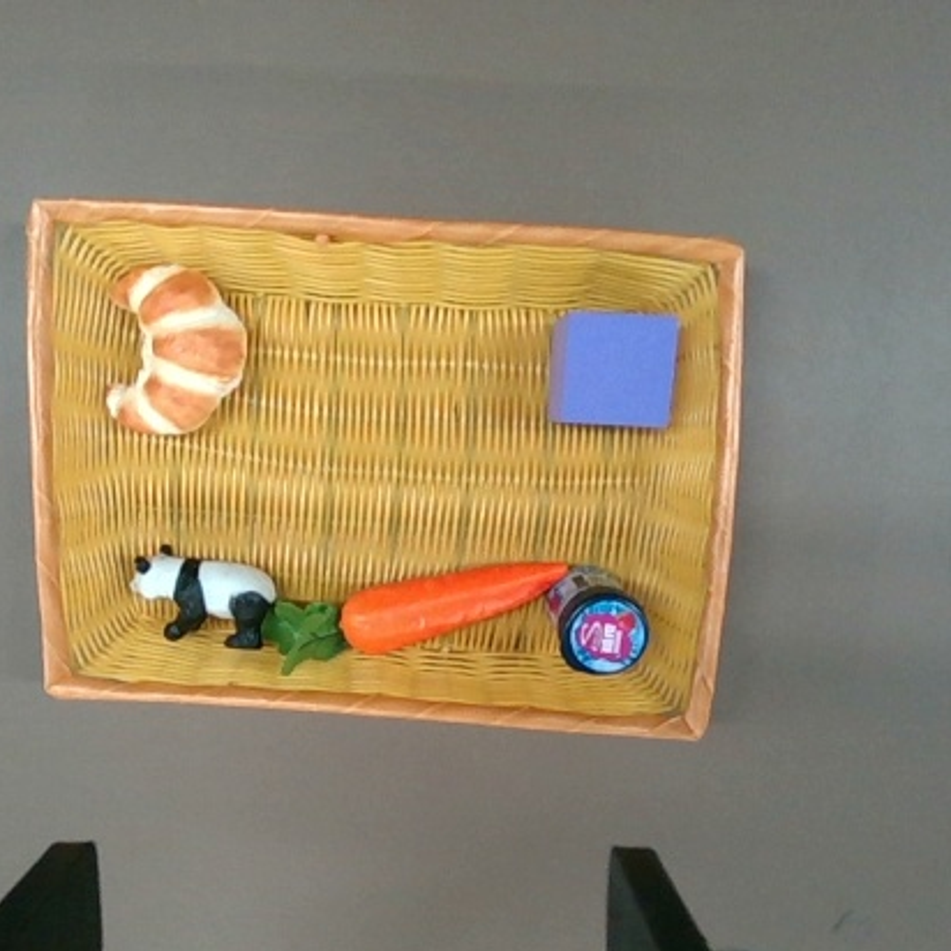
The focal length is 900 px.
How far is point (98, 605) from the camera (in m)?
0.550
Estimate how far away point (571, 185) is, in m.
0.539
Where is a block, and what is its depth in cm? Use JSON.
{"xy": [615, 358], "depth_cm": 49.1}
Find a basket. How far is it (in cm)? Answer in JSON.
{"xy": [384, 448], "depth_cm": 56.2}
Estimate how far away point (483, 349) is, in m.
0.552
